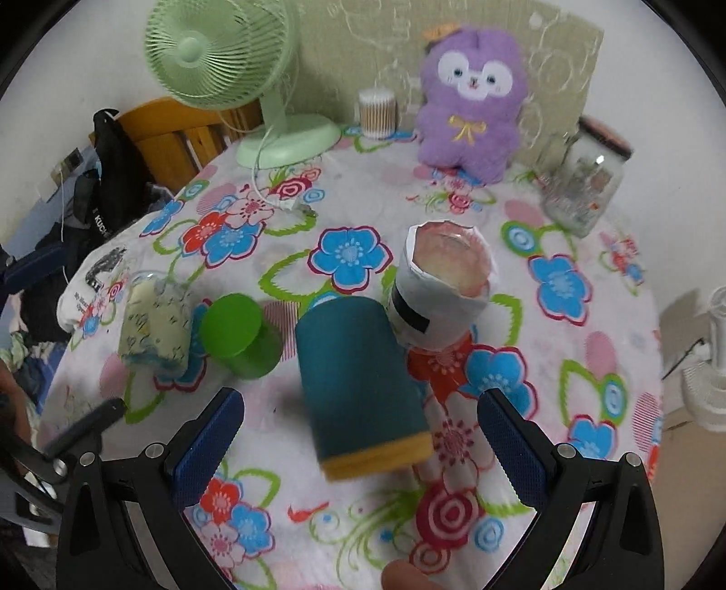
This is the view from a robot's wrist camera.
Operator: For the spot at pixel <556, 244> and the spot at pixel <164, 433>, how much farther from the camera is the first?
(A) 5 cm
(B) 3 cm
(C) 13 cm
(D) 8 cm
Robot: D
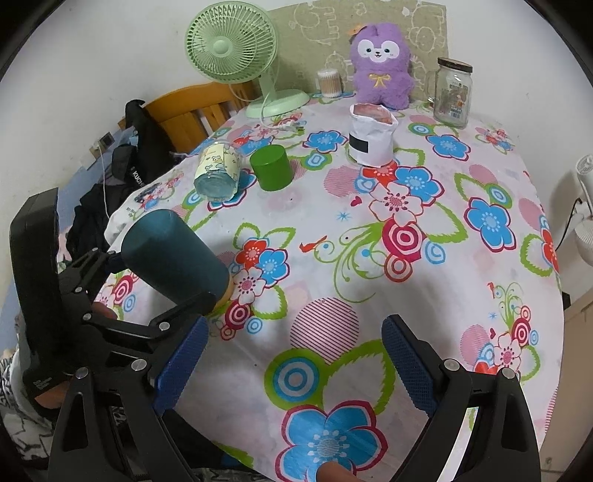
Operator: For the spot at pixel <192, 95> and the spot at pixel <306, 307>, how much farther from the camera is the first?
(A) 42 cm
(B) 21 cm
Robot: A
